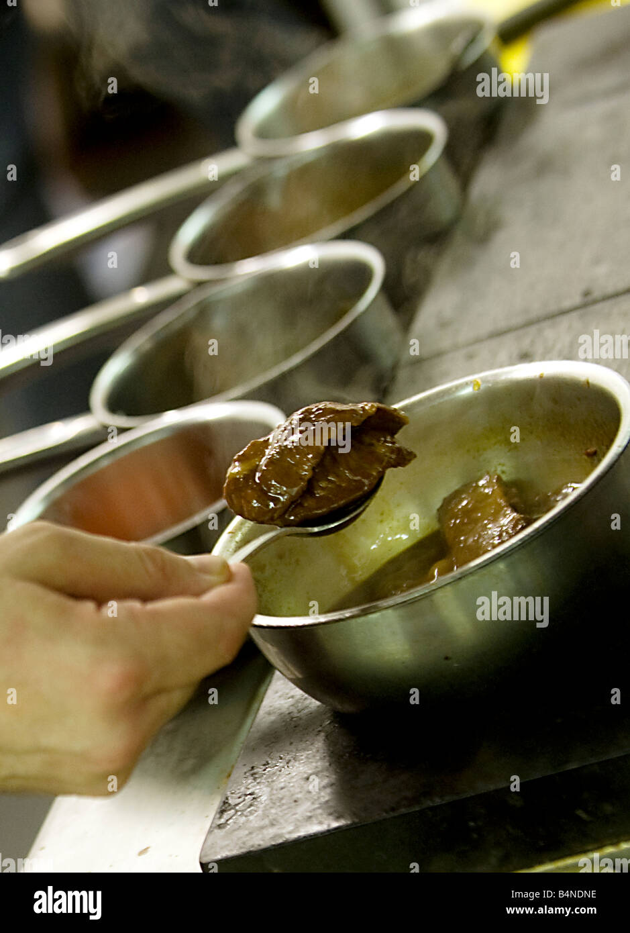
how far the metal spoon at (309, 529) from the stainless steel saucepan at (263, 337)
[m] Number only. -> 0.306
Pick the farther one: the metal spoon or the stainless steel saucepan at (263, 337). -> stainless steel saucepan
